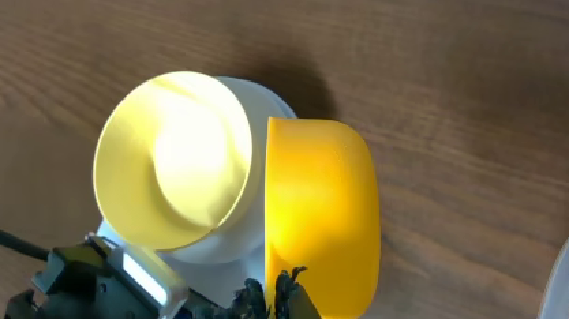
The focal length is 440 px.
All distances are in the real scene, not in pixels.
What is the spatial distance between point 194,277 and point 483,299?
0.646ft

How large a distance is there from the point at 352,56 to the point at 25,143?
337 mm

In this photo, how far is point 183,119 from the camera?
0.324 m

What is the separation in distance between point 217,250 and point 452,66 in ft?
0.701

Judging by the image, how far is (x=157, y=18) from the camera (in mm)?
424

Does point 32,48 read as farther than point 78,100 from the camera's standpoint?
Yes

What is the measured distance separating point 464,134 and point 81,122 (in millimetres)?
342

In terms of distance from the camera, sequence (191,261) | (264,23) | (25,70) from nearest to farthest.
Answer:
1. (191,261)
2. (264,23)
3. (25,70)

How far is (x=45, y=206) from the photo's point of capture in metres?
0.411

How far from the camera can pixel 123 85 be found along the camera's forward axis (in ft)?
1.367

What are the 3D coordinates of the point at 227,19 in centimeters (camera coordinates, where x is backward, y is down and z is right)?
(-39.9, -12.6, -5.2)

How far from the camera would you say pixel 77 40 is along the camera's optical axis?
0.451m

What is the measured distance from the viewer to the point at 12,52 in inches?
18.78

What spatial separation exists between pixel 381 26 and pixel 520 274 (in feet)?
0.664

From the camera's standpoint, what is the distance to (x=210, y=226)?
12.02 inches

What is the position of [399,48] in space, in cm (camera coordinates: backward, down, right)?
(-34.4, -8.5, 8.7)

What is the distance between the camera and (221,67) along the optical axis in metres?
0.388

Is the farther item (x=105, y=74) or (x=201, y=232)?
(x=105, y=74)

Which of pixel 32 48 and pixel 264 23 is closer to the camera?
pixel 264 23

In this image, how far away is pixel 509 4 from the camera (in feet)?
1.073

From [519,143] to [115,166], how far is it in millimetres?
278

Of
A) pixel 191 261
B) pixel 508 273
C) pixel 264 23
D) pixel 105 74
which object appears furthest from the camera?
pixel 105 74

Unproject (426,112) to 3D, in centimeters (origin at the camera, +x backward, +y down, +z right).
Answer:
(-32.6, -3.4, 10.2)
